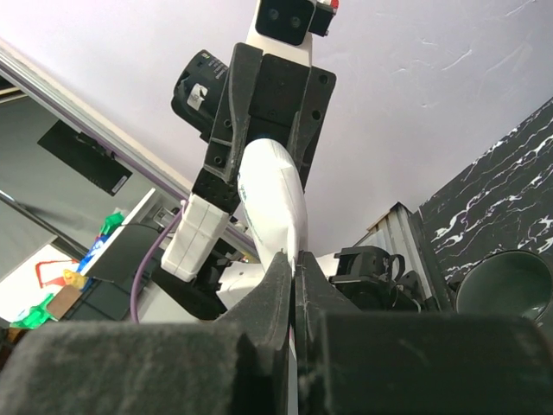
### Is the point at (101, 314) at less than 200 inches from the camera? (Y/N)
Y

### Is the point at (308, 190) at less than 20 inches from the camera? (Y/N)
N

### Is the point at (497, 109) at less than 10 inches from the camera? (Y/N)
N

### Is the point at (548, 123) at less than 30 inches from the camera? (Y/N)
Y

### Is the point at (528, 253) at less than 9 inches from the camera? (Y/N)
N

### Is the point at (339, 78) at less than 10 inches from the camera? (Y/N)
N

